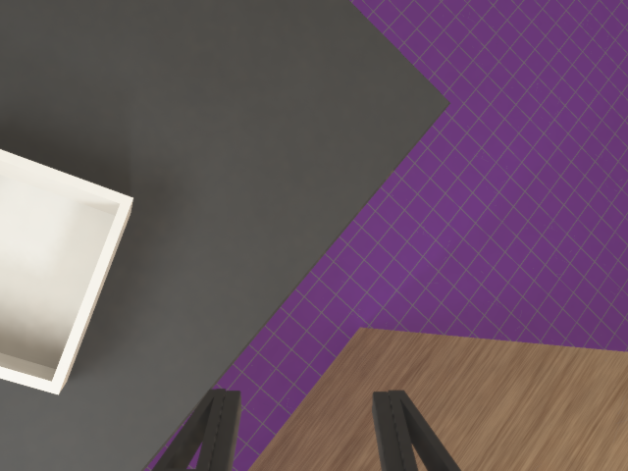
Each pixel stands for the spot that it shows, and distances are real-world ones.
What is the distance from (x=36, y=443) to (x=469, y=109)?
4.532ft

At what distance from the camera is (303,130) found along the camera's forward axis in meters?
0.488

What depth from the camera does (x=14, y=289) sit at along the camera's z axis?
409 mm

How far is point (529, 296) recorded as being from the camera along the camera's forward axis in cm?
157.3

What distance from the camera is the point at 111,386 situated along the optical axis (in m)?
0.424

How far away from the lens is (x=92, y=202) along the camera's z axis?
407 mm

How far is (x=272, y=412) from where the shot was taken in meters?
1.344

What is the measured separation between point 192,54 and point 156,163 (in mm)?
89

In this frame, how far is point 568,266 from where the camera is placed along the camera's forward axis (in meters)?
1.618

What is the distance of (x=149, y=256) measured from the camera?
1.448ft

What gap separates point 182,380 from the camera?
0.439m

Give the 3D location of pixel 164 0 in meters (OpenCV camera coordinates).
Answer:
(-0.113, -0.177, 0.465)

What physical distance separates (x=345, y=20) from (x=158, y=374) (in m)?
0.314

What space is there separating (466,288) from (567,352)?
2.465 ft

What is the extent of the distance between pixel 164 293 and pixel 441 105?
27.6cm

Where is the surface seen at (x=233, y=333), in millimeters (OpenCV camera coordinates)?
(-59, 72, 454)

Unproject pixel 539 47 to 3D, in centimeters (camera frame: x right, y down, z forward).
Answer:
(59.3, -49.5, 166.4)

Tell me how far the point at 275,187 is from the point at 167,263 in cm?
10.0
